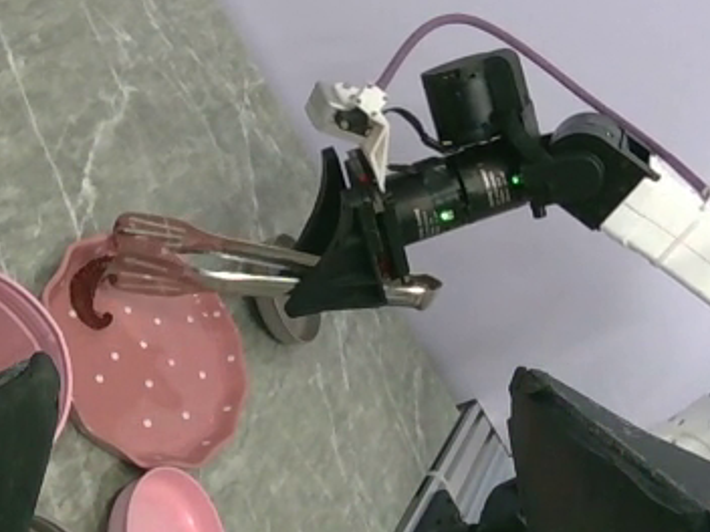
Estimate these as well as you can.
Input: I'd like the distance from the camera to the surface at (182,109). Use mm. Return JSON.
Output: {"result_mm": 802}
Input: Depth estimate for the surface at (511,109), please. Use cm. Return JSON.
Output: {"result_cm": 57.6}
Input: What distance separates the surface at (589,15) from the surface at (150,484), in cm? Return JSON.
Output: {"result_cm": 65.7}
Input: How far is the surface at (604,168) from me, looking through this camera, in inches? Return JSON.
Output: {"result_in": 21.9}
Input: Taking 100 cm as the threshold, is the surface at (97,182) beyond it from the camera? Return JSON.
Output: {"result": false}
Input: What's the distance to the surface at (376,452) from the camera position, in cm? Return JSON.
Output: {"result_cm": 82.6}
